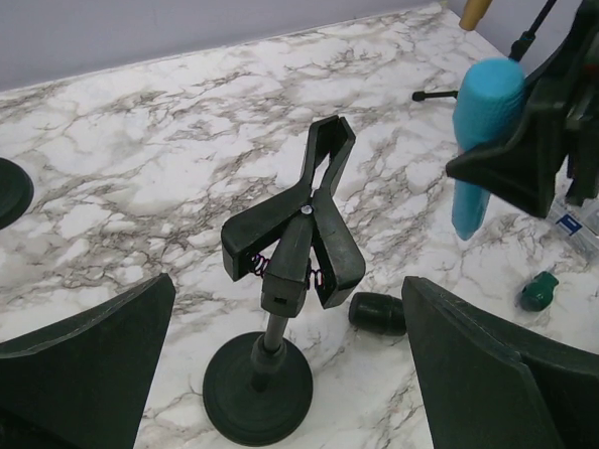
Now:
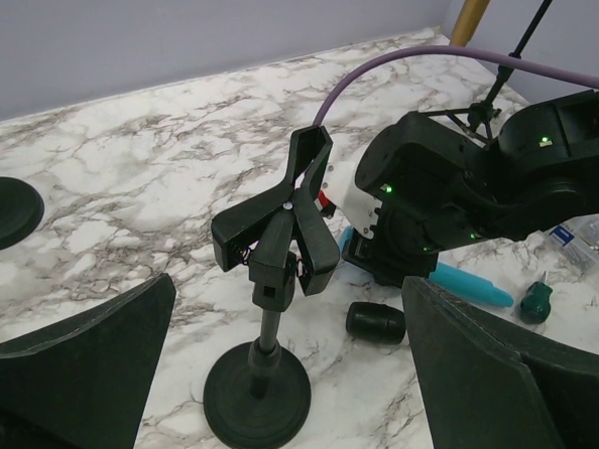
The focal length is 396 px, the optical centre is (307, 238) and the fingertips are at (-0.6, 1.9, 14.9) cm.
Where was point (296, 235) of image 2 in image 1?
[315, 242]
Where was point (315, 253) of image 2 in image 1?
[338, 265]
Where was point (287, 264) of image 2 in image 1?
[306, 276]
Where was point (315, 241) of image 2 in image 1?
[338, 251]
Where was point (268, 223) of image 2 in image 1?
[285, 230]
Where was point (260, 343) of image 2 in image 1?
[265, 343]
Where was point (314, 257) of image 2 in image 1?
[337, 270]
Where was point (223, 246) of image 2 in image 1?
[234, 256]
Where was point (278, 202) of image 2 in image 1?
[296, 206]
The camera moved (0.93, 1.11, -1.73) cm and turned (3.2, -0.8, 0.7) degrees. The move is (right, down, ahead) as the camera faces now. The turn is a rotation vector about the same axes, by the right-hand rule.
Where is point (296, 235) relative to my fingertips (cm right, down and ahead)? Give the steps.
Match in image 1: (315, 242)
Lens distortion: small
Without the rotation = (315, 242) rotated by (-3.2, 0.8, -0.7) degrees = (321, 264)
Parallax in y = 264 - 235 = 29 px
Pixels from centre = 264 - 238 = 26 px
Depth = (focal length · move down - pixels from centre · move ahead) / parallax = (396 · 1.11 - 26 · (-1.73)) / 29 = (439.56 - (-44.98)) / 29 = 484.54 / 29 = 16.7 cm
Right of the camera = (x - centre x) · depth / focal length = (296 - 307) · 16.7 / 396 = -0.5 cm
Down from the camera = (y - centre y) · depth / focal length = (235 - 238) · 16.7 / 396 = -0.1 cm
From the fingertips = (right, down, depth) - fingertips = (-0.5, -0.1, 16.7) - (-0.6, 1.9, 14.9) = (0.1, -2.0, 1.8) cm
Between the fingers? no
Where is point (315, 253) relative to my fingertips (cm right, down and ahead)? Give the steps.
Match in image 1: (338, 265)
Lens distortion: small
Without the rotation = (338, 265) rotated by (-3.2, 0.8, -0.7) degrees = (344, 287)
Parallax in y = 287 - 253 = 34 px
Pixels from centre = 287 - 238 = 49 px
Depth = (focal length · move down - pixels from centre · move ahead) / parallax = (396 · 1.11 - 49 · (-1.73)) / 34 = (439.56 - (-84.77)) / 34 = 524.33 / 34 = 15.4 cm
Right of the camera = (x - centre x) · depth / focal length = (315 - 307) · 15.4 / 396 = 0.3 cm
Down from the camera = (y - centre y) · depth / focal length = (253 - 238) · 15.4 / 396 = 0.6 cm
From the fingertips = (right, down, depth) - fingertips = (0.3, 0.6, 15.4) - (-0.6, 1.9, 14.9) = (0.9, -1.3, 0.5) cm
Between the fingers? maybe
